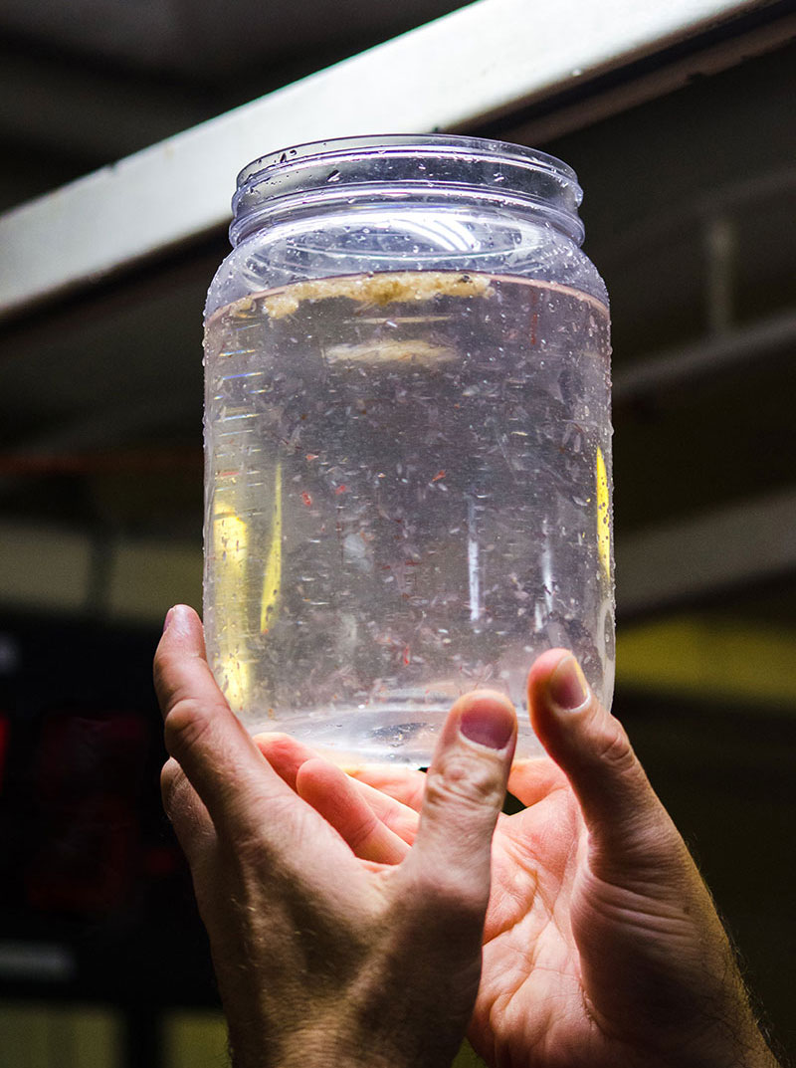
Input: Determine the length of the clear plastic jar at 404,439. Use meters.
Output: 0.171 m
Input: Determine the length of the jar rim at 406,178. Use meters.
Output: 0.099 m
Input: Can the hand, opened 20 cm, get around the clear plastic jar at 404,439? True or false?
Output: true
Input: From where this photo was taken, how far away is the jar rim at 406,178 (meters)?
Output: 0.545 m
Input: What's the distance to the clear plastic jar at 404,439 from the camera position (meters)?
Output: 0.503 m
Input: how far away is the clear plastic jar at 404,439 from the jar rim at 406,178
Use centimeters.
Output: 8.9 cm
